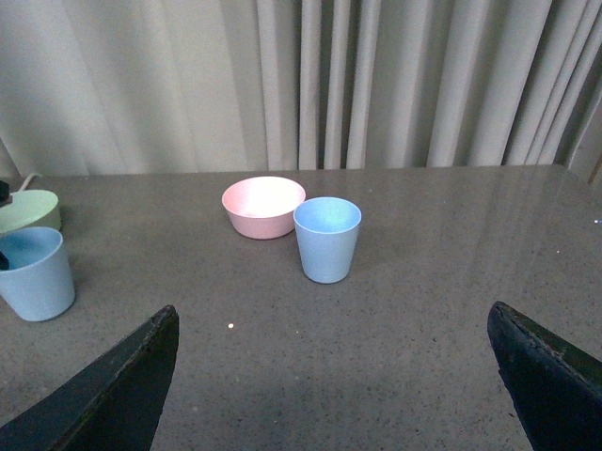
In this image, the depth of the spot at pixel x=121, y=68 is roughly 62.4 centimetres.
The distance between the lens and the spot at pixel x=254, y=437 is 29.8 centimetres.
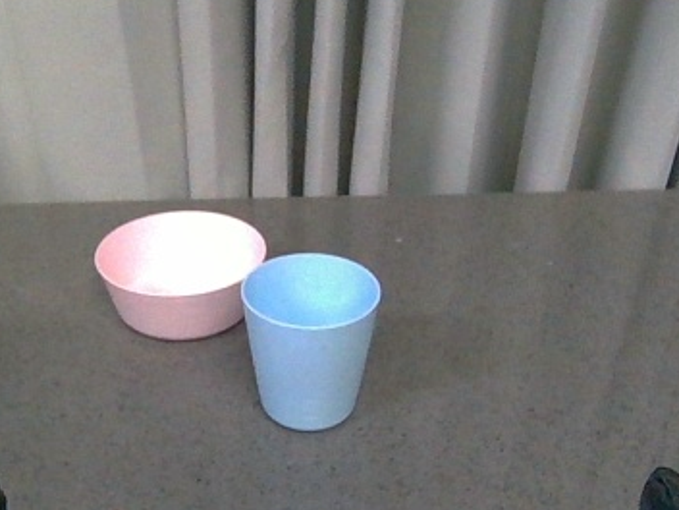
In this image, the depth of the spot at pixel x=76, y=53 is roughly 64.7 centimetres.
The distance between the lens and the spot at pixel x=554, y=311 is 57.1 centimetres.
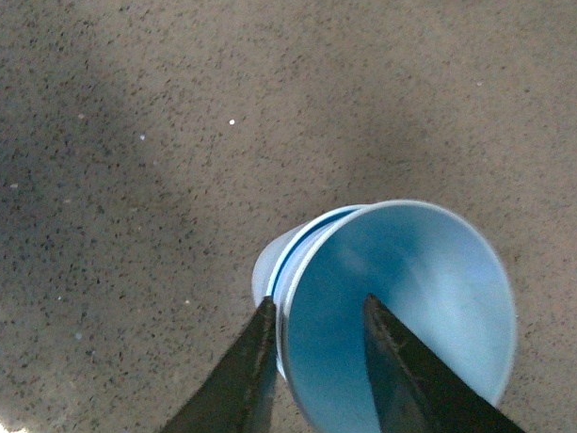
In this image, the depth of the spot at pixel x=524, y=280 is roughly 25.8 centimetres.
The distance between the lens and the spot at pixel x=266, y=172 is 22.5 centimetres.
